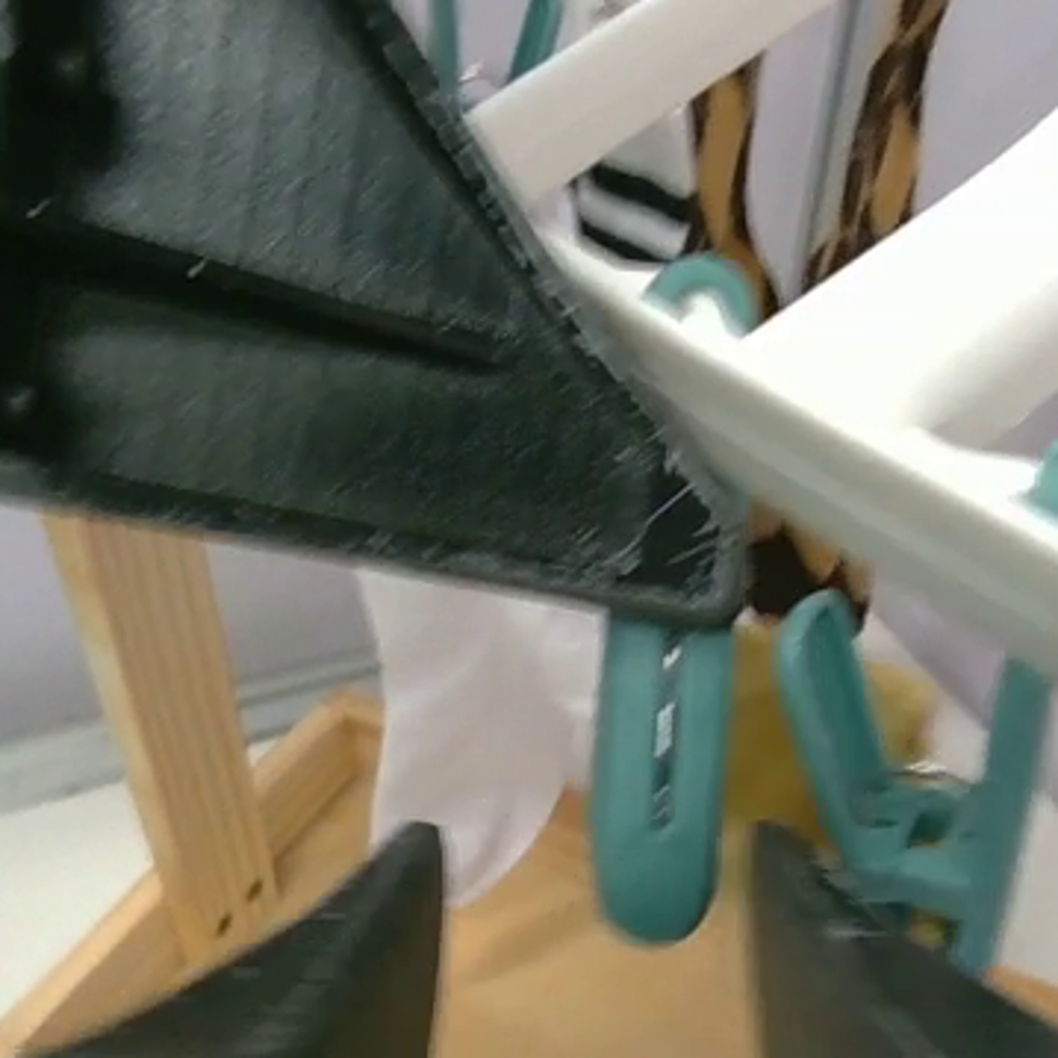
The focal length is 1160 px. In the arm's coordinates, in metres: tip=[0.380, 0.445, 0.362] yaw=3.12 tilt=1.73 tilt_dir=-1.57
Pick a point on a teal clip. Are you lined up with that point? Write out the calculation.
Teal clip: at (664, 711)
Where the gripper would land if lowered straight down: (598, 850)
Error right in the picture ≈ 0.005 m
Error up in the picture ≈ 0.000 m
Picture right, in the arm's axes = (cos(yaw), sin(yaw)) = (cos(3.12), sin(3.12)) = (-1.000, 0.022)
Picture up, in the arm's axes = (-sin(yaw), cos(yaw)) = (-0.022, -1.000)
Move = error right × picture right + error up × picture up = 0.005 × (-1.000, 0.022) + 0.000 × (-0.022, -1.000) = (-0.005, 0.000) m
Goal = tip + move = (0.380, 0.445) + (-0.005, 0.000) = (0.375, 0.445) m
Length of the move = √((-0.005)² + 0.000²) = 0.005 m
Lined up (within 0.02 m)? 0.005 < 0.02, so yes
